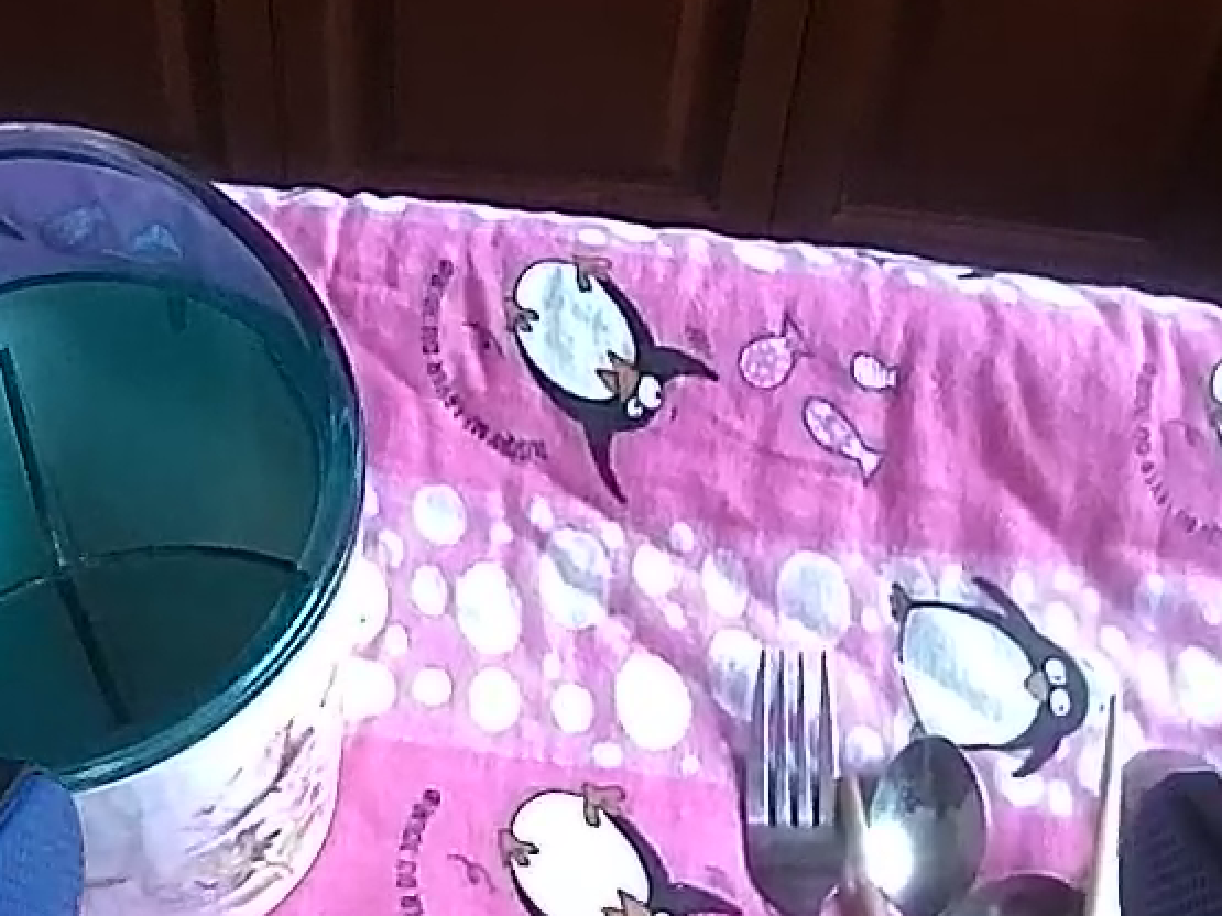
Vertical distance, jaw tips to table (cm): 17.0
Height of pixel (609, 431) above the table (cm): 3.0
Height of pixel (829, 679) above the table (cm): 0.0
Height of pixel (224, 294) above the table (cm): 11.6
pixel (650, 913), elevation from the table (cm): 0.0
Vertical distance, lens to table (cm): 29.1
